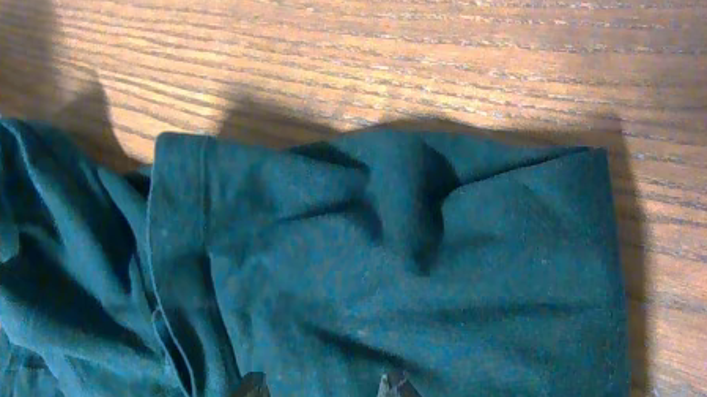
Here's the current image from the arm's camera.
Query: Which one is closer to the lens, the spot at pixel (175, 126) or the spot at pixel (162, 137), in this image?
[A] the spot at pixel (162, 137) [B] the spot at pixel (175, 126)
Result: A
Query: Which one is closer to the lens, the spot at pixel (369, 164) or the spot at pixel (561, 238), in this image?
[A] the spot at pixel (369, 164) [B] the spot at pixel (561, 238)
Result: B
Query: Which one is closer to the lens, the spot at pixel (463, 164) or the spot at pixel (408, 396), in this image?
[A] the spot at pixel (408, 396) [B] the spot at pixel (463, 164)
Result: A
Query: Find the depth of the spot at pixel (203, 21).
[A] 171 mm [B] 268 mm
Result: B
